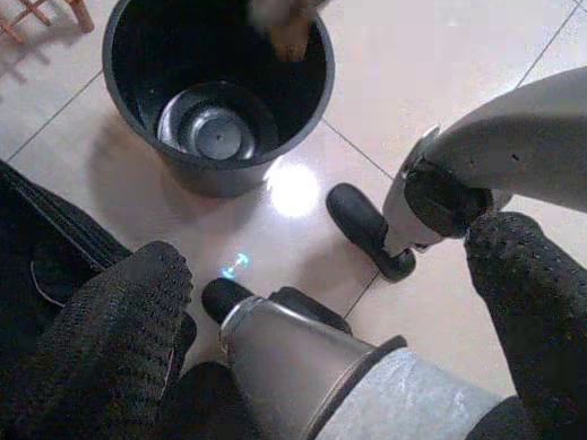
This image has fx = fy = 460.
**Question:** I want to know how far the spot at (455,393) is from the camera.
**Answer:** 17.4 centimetres

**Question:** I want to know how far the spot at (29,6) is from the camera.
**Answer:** 67.1 centimetres

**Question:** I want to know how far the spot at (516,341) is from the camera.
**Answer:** 8.2 centimetres

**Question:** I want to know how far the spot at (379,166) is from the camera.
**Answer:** 75.9 centimetres

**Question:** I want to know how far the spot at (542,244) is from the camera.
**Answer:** 8.3 centimetres

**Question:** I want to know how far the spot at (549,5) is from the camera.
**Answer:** 84.6 centimetres

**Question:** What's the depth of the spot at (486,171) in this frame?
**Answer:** 34.8 centimetres

